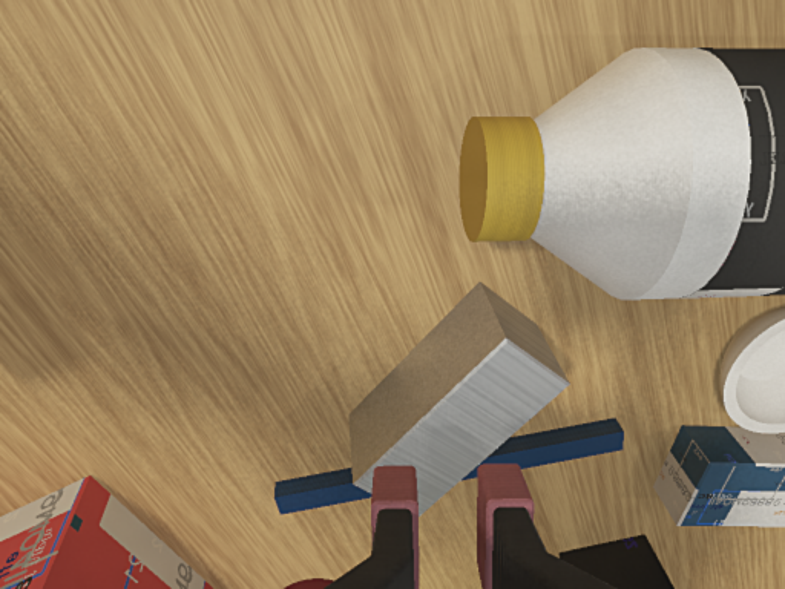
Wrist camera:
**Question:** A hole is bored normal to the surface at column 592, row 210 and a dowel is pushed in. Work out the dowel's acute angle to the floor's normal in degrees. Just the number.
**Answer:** 35

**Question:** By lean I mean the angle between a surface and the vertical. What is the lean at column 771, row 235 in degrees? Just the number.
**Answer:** 86

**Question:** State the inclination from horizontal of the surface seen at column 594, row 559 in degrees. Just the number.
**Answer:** 90

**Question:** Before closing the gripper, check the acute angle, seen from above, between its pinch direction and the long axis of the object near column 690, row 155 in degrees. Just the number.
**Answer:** 3

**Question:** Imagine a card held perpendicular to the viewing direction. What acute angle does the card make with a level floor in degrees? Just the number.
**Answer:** 30

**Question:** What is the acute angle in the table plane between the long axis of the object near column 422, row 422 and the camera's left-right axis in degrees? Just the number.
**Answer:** 50

